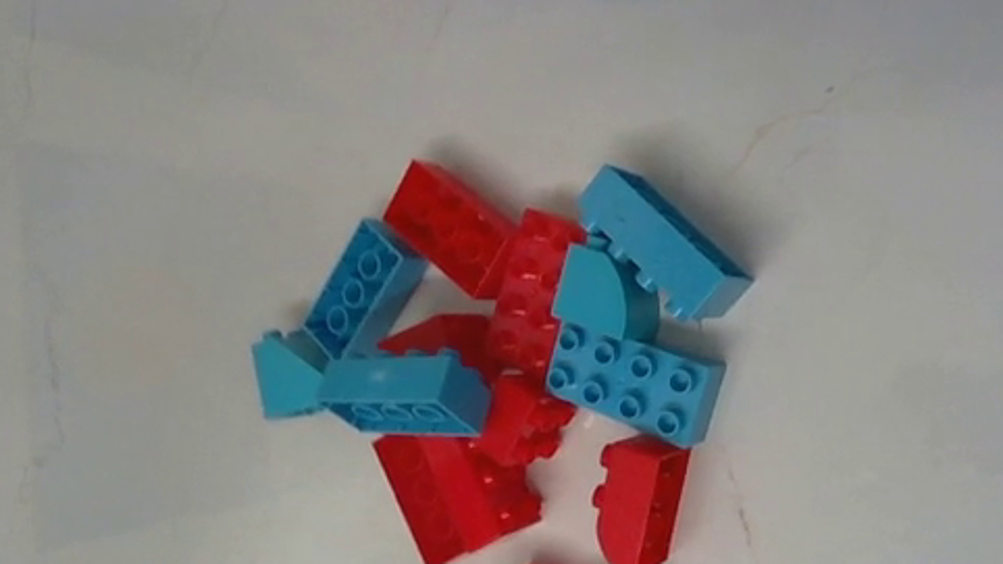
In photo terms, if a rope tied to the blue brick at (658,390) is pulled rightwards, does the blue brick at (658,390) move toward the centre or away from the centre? Away from the centre
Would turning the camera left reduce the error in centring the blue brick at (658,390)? No
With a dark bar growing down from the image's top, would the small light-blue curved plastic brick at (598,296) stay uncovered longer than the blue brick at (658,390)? No
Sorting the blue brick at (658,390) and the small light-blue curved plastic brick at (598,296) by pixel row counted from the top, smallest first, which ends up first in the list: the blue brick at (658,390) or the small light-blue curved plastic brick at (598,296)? The small light-blue curved plastic brick
